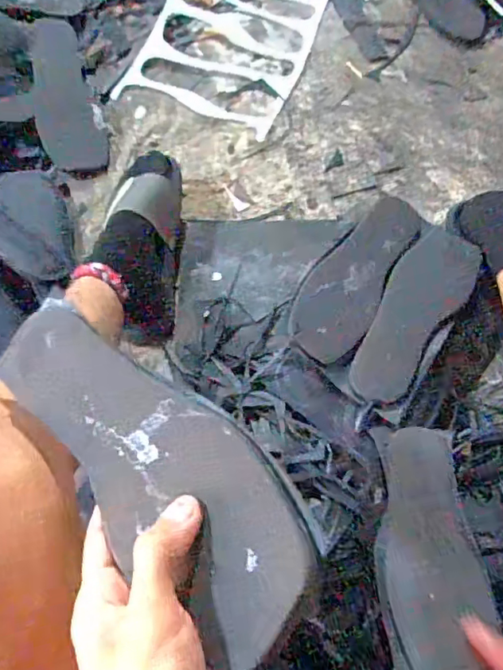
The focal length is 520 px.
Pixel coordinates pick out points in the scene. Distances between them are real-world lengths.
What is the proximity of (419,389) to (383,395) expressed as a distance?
4.3cm

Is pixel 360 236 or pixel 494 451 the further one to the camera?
pixel 360 236

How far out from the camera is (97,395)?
0.977 ft

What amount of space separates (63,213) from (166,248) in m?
0.171

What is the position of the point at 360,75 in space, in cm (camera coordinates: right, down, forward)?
(17.5, -41.4, 83.3)

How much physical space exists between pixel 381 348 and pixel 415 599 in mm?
261

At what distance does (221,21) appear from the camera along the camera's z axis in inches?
34.40

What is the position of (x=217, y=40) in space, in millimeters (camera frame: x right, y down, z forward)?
(-56, -488, 862)

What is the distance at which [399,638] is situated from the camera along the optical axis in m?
0.434

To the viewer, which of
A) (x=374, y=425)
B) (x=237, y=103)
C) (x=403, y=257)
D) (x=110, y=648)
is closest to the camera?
(x=110, y=648)

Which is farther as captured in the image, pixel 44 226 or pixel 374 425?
pixel 44 226

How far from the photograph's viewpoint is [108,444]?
284mm

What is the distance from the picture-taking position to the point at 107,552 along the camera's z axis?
10.54 inches

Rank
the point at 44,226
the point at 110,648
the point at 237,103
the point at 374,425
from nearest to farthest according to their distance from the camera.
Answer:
the point at 110,648 → the point at 374,425 → the point at 44,226 → the point at 237,103

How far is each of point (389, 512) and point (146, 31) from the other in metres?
0.815

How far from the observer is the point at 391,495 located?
52.5cm

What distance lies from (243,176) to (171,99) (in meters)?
0.182

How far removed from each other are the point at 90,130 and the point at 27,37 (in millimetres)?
179

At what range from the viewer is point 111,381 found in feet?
0.974

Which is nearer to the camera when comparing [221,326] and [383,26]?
[221,326]

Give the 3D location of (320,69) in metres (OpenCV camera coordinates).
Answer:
(0.111, -0.426, 0.837)

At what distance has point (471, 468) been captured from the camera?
0.564 meters

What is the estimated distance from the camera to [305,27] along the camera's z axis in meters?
0.874
